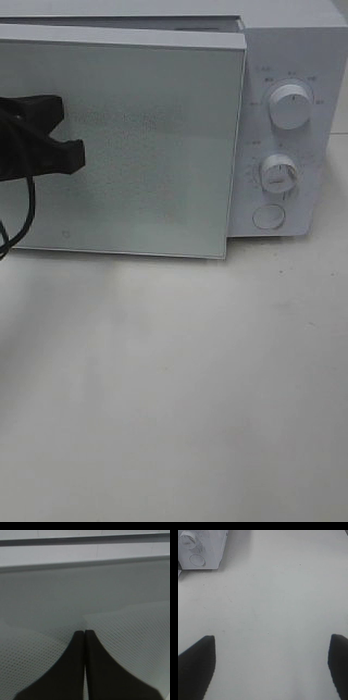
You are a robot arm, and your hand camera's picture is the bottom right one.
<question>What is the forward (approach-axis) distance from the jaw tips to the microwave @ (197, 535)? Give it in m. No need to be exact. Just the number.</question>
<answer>0.36</answer>
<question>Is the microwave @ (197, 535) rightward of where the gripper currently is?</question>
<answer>No.</answer>
